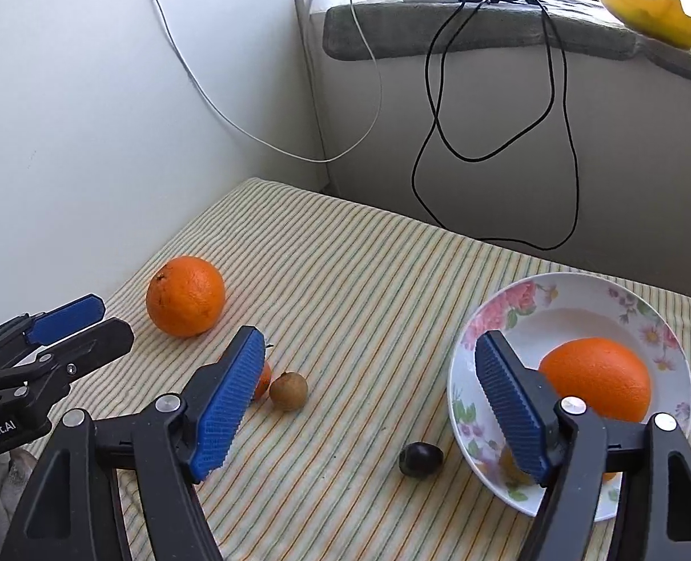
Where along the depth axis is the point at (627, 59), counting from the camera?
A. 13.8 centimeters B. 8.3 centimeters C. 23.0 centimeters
C
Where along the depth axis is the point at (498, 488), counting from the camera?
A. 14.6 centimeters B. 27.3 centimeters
A
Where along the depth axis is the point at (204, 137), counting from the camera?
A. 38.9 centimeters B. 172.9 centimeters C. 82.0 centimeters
A
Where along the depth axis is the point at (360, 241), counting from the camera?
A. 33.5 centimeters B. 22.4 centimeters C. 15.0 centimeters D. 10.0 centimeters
A
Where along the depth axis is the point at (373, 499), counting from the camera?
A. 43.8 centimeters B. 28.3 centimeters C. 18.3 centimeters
C
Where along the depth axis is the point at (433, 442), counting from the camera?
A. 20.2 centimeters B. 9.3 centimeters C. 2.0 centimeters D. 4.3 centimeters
A
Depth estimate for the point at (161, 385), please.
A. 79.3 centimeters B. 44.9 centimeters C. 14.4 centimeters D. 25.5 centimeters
D
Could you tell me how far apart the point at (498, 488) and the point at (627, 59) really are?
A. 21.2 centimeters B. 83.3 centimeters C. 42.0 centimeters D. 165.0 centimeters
C
